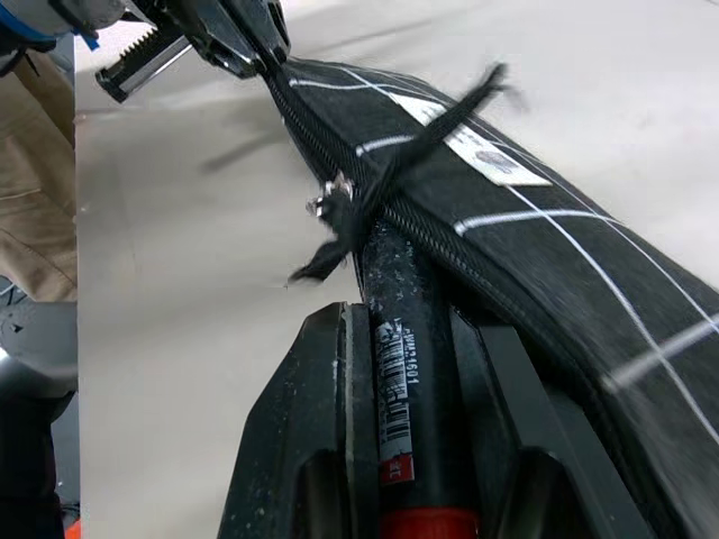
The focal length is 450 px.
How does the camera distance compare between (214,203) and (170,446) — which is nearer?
(170,446)

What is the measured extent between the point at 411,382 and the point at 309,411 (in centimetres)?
1.8

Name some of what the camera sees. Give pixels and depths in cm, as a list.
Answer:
- short black-barrelled red marker [402, 382]: 7.1 cm

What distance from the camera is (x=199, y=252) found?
0.217m

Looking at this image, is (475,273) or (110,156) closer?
(475,273)

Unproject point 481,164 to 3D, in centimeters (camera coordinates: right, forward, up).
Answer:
(3.3, 11.6, 2.7)

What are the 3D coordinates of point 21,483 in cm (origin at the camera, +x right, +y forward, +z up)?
(-23.0, 29.8, -14.7)

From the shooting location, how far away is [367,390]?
0.223 feet

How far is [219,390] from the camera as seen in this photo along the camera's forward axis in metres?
0.173

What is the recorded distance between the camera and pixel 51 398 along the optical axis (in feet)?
1.202

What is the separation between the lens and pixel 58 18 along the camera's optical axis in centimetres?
23.7

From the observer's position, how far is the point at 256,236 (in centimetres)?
21.6

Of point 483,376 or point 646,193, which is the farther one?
point 646,193

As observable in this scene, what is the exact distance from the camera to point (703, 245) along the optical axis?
17.6 centimetres

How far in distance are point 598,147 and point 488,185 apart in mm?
145

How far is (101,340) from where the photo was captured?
0.645 feet

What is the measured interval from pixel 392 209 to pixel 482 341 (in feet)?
0.120

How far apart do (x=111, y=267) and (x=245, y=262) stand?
2.87 inches
